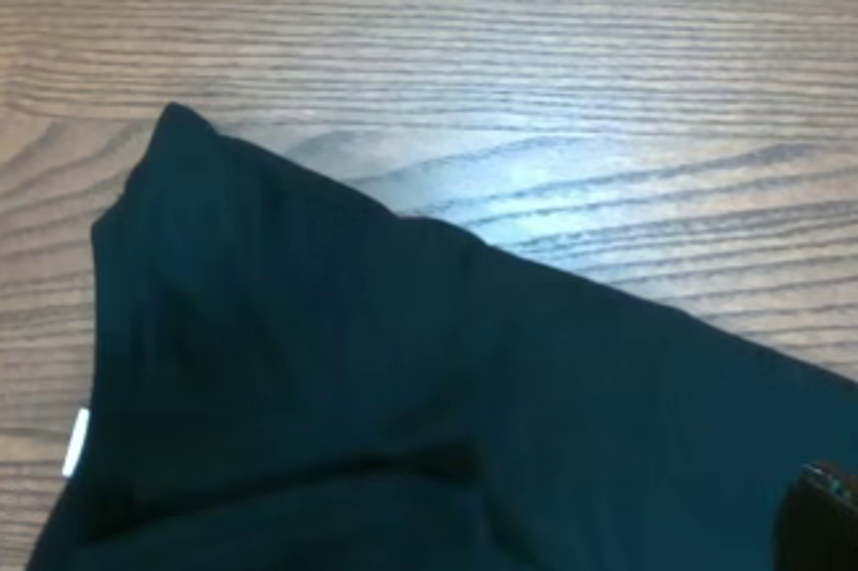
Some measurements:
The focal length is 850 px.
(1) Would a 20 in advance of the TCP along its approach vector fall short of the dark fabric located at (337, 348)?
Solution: No
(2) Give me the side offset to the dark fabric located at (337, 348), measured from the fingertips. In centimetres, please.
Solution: 1.7 cm to the left
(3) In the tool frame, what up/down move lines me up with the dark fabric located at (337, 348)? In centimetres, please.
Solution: 11.9 cm down
